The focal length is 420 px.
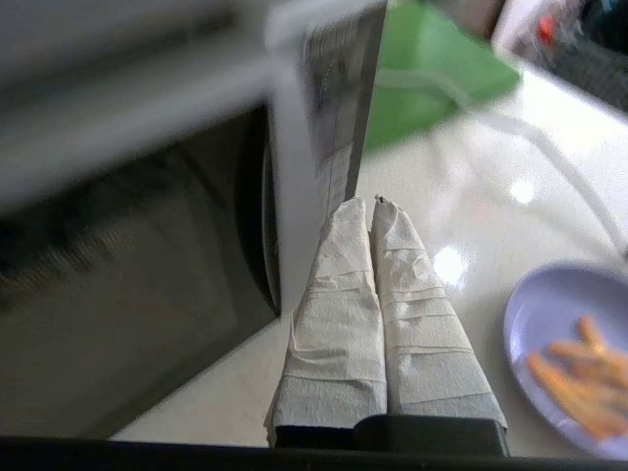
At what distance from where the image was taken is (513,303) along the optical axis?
0.413 metres

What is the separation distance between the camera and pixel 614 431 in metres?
0.362

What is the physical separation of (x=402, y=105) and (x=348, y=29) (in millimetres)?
383

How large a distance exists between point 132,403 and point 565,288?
1.417 feet

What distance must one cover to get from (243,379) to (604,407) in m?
0.330

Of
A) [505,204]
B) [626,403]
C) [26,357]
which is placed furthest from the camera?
[505,204]

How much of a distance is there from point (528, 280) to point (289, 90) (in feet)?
1.107

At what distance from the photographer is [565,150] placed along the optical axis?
1.863ft

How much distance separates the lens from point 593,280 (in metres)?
0.440

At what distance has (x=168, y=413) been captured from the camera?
35.9 centimetres

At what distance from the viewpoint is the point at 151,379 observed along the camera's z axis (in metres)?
0.330

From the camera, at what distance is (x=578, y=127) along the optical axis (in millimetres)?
593

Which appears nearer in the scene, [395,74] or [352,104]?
[352,104]

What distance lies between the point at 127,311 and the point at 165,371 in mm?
101

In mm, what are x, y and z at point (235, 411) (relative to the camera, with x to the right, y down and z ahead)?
(-67, 149, 359)

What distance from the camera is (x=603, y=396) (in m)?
0.381

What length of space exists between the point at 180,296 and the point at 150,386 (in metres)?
0.105

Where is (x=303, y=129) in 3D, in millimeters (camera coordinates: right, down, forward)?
(-6, -60, 240)

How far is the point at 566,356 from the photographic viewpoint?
403mm

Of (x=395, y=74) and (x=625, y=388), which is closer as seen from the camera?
(x=625, y=388)

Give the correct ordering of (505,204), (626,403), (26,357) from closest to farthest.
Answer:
1. (26,357)
2. (626,403)
3. (505,204)

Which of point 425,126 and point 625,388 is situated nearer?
point 625,388

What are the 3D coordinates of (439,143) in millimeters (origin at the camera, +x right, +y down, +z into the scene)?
(170, -124, 565)
